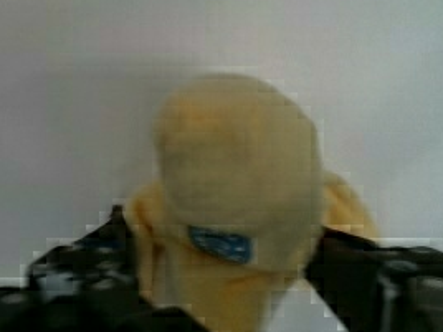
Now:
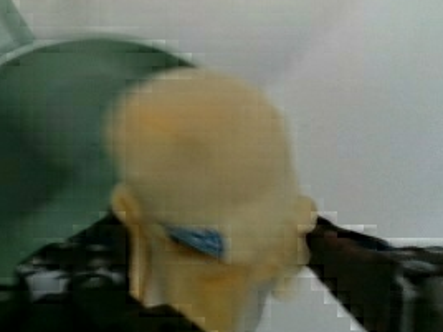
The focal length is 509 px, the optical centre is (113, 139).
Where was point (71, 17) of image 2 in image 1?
out of view
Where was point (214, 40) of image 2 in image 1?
out of view
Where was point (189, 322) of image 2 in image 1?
on the gripper
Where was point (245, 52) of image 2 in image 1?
out of view
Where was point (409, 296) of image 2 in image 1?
on the gripper
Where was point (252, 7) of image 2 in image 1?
out of view
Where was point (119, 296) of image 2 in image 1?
on the gripper
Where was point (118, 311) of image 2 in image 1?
on the gripper
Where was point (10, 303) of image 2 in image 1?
on the gripper
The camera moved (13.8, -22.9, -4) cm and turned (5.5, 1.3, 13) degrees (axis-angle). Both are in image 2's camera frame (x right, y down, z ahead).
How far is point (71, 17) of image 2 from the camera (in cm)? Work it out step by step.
In image 1: out of view, so can't triangulate
Estimated depth ~ 27.3 cm
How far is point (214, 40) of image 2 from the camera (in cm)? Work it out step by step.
In image 1: out of view, so can't triangulate
Estimated depth ~ 26.7 cm
